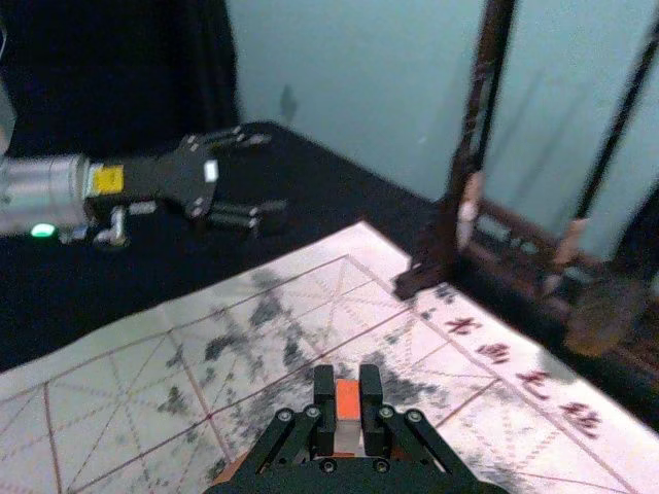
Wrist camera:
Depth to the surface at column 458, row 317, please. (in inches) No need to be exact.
approx. 14 inches
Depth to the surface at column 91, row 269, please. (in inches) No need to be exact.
approx. 17 inches
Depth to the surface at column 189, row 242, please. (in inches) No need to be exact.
approx. 19 inches
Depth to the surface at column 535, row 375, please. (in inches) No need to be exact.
approx. 12 inches
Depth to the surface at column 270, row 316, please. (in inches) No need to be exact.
approx. 15 inches
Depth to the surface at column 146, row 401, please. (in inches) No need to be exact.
approx. 12 inches
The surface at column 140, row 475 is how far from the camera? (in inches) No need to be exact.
approx. 10 inches
